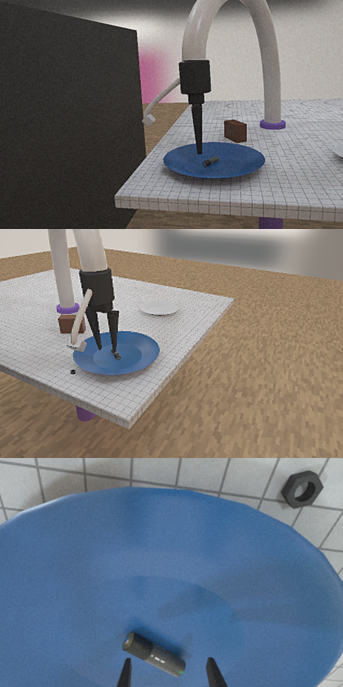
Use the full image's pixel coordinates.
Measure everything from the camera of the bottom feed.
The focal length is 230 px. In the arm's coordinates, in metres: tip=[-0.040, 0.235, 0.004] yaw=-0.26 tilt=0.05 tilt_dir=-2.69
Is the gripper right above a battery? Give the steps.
Battery: at (153, 654)
Where the gripper would land: (168, 623)
Offset right in the image ~ -0.009 m
Offset up in the image ~ -0.019 m
Image right, in the arm's axes = (cos(yaw), sin(yaw)) = (cos(-0.26), sin(-0.26)) = (0.966, -0.257)
Image up, in the arm's axes = (-sin(yaw), cos(yaw)) = (0.257, 0.966)
Move = offset right * image right + offset up * image up = -0.009 * (0.966, -0.257) + (-0.019) * (0.257, 0.966) = (-0.014, -0.016) m
New position = tip + move = (-0.040, 0.235) + (-0.014, -0.016) = (-0.054, 0.219) m
Distance to move = sqrt((-0.014)**2 + (-0.016)**2) = 0.021 m
Lined up (within 0.02 m)? 0.021 >= 0.02, so no
